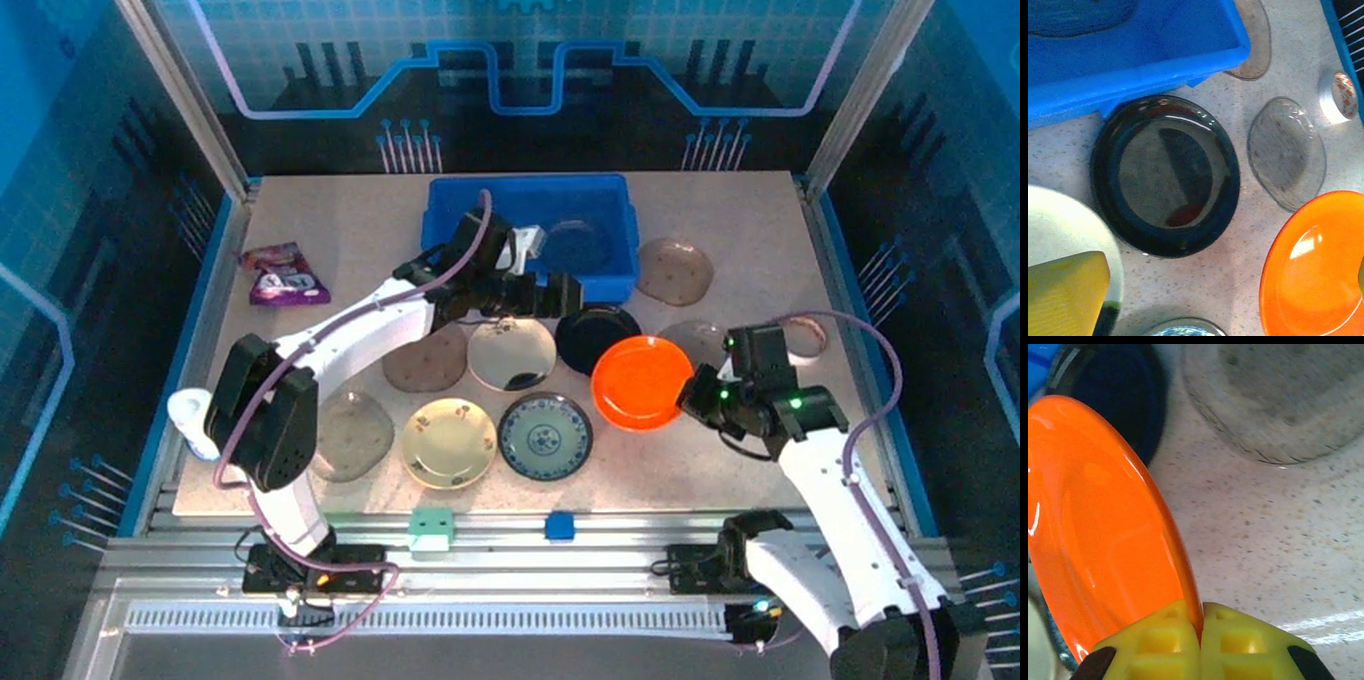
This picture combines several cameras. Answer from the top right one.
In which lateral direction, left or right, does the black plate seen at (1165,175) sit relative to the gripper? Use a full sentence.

Compared with the jaws, the black plate seen at (1165,175) is off to the left.

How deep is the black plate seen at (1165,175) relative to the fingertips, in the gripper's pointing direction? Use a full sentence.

Only counting the approach direction, the black plate seen at (1165,175) is forward of the fingertip plane by 6.3 in.

